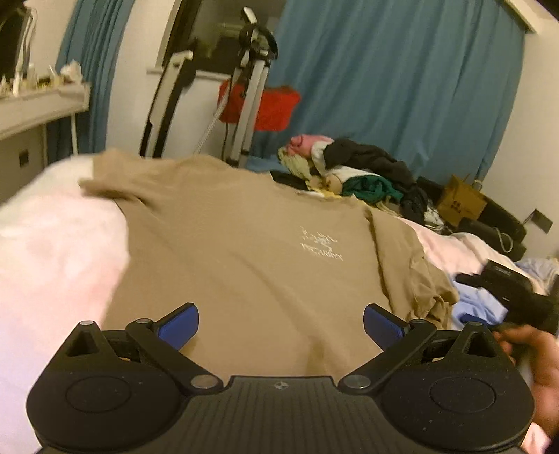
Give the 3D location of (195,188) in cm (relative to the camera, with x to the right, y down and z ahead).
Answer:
(-12.4, -8.0, 35.4)

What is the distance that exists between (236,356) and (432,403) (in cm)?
16.4

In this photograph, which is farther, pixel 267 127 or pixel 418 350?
pixel 267 127

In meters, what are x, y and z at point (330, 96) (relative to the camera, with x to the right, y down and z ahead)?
(0.271, -0.818, 1.264)

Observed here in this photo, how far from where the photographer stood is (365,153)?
3.483 ft

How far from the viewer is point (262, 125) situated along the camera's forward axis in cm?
102.6

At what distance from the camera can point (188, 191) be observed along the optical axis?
0.34 m

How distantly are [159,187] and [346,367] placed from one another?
31.6cm

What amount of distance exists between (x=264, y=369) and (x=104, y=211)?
10.53 inches

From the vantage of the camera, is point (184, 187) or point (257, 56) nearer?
point (184, 187)

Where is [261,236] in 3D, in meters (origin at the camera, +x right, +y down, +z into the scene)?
(-0.025, -0.009, 0.321)

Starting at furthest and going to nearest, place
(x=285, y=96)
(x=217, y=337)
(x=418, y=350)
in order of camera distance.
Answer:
(x=285, y=96) → (x=217, y=337) → (x=418, y=350)

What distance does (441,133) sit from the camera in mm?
1353

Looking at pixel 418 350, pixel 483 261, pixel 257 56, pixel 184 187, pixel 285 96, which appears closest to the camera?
pixel 418 350

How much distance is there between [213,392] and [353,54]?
62.49 inches

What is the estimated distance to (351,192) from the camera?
1094 mm

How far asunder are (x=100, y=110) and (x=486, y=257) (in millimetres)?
1978

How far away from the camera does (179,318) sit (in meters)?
0.11

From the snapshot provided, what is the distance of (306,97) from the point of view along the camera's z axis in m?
1.26

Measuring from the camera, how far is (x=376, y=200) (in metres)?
1.11

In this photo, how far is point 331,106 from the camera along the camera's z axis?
129.6 cm

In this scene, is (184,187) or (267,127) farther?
(267,127)

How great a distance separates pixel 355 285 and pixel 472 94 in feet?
6.00
